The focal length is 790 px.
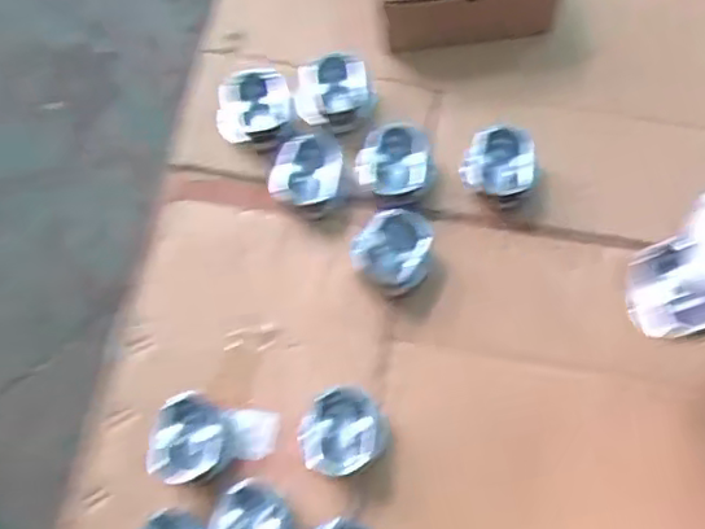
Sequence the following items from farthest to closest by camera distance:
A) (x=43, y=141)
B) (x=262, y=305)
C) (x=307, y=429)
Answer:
(x=43, y=141), (x=262, y=305), (x=307, y=429)

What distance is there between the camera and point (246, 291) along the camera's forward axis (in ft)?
2.692

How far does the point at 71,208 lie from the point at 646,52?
744 mm

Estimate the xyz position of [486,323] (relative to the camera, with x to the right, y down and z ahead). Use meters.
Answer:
(0.135, 0.059, 0.790)

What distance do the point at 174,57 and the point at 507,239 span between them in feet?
1.877

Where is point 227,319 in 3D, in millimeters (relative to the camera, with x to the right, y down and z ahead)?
(-127, 56, 810)

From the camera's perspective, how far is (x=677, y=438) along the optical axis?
29.26 inches

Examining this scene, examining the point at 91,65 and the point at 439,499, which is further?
the point at 91,65

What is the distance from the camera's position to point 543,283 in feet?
2.607

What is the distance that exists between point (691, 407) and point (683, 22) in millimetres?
418

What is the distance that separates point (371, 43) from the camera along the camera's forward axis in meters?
0.893

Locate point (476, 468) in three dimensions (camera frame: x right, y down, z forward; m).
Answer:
(0.119, 0.196, 0.757)

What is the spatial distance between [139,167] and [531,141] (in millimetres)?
541

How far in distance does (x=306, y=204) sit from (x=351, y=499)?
292mm

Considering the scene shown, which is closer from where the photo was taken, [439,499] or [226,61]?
[439,499]

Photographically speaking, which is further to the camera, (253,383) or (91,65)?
(91,65)

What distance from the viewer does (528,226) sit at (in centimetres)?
82.4

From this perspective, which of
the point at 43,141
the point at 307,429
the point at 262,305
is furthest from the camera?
the point at 43,141

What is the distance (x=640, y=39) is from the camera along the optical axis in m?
0.852

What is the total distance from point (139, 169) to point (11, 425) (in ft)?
1.185

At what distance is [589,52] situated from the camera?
33.79 inches

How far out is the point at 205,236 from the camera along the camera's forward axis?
0.842 metres

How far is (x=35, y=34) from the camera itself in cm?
116.1
